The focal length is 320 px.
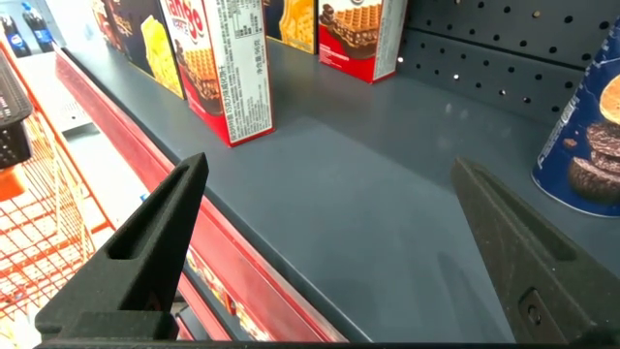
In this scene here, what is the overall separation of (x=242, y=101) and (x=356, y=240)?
15.7 centimetres

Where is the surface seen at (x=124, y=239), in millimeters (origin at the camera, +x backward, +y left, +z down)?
(-81, 47, 17)

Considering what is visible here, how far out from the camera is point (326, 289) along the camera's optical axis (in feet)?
0.654

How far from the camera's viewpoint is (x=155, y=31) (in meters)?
0.344

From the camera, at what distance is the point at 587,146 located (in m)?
0.232

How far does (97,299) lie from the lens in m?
0.065

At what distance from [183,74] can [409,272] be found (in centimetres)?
27.9

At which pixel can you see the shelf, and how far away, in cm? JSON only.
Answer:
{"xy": [367, 214], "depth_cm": 24.5}

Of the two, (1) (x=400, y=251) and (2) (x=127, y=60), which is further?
(2) (x=127, y=60)

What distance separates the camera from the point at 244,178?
0.894 ft

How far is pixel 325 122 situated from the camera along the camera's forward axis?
33.6 centimetres

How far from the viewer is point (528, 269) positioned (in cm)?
8.0

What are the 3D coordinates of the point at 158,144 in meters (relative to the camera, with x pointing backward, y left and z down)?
(-0.315, 0.149, -0.028)

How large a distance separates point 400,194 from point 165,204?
0.666 ft

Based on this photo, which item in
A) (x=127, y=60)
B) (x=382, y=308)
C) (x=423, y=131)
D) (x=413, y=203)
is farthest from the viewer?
(x=127, y=60)

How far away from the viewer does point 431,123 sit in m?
0.334

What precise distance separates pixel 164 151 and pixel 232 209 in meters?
0.114

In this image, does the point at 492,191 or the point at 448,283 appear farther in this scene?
the point at 448,283

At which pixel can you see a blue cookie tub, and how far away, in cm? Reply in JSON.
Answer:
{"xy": [591, 144], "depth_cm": 23.0}
